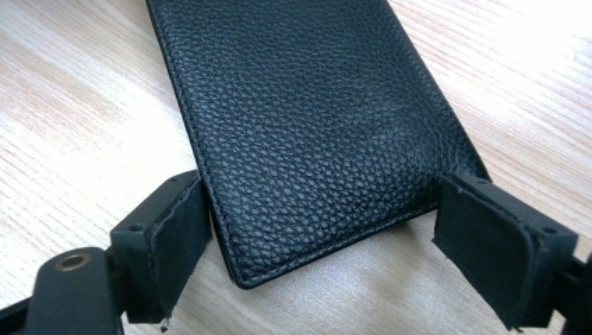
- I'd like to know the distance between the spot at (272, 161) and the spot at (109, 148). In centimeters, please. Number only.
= 6.3
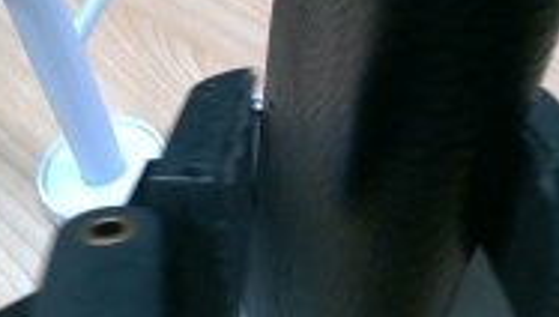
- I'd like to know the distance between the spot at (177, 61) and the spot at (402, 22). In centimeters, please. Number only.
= 30.7
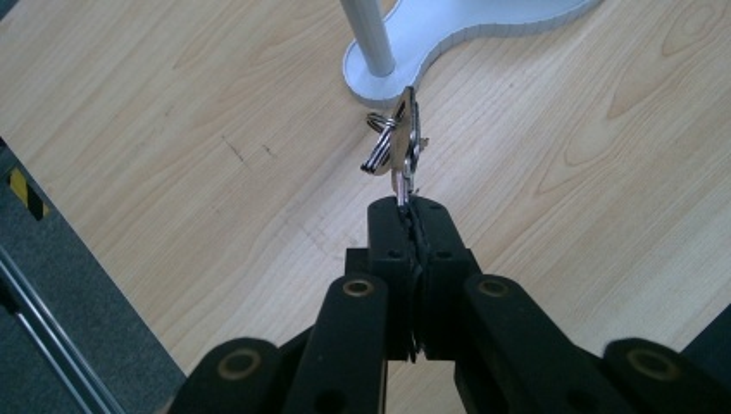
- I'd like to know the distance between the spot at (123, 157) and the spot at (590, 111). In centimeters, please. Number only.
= 36.9
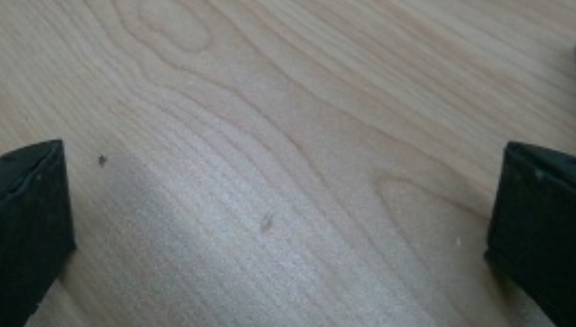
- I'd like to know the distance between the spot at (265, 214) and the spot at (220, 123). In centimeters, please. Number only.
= 2.4
